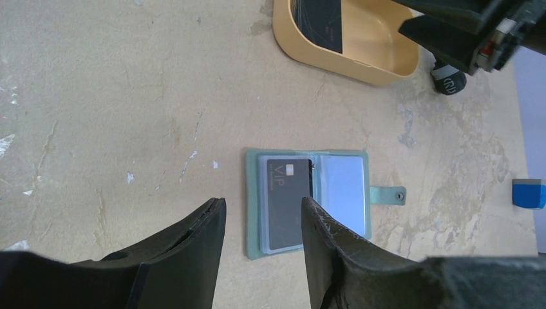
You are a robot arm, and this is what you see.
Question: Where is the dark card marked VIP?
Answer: It is in the left side of the open card wallet.

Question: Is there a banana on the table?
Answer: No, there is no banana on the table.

Question: Report the depth value at the point at column 449, row 80. (in centimetres) A rough figure will do. Write numbers in words.
Answer: forty centimetres

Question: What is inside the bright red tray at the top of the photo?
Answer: The tray is tan rather than bright red, and it has a flat black item in it.

